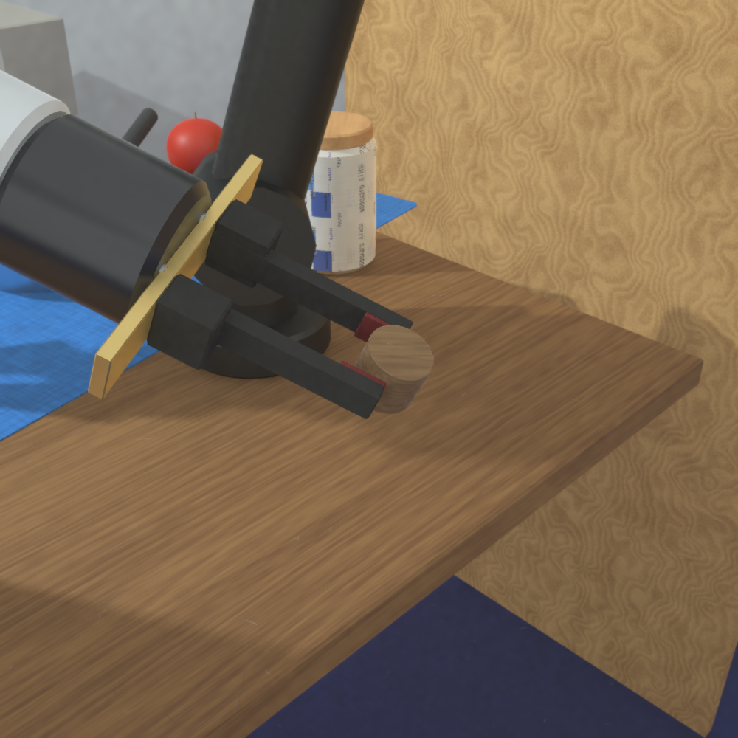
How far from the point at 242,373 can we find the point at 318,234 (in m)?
0.213

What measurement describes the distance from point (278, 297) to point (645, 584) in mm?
854

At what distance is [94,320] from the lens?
87.9 cm

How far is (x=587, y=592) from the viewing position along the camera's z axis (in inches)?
57.53

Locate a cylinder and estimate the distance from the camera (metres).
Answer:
[396,365], 0.351 metres

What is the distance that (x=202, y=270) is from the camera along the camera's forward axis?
0.743 meters

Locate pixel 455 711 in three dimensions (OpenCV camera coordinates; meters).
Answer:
(0.132, 0.523, 1.437)

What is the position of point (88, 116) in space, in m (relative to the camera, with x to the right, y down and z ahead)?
(-0.976, -0.876, 3.274)

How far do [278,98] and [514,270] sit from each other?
68.3 centimetres

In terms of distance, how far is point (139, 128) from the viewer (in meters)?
1.171

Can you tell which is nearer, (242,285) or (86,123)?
(86,123)

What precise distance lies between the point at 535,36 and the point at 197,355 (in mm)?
949

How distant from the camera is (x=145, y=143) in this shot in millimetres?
3350

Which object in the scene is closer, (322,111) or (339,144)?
(322,111)

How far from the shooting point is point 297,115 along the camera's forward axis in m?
0.709

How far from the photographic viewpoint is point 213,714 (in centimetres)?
50.6

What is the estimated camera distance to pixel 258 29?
2.263ft

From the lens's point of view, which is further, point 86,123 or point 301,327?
point 301,327
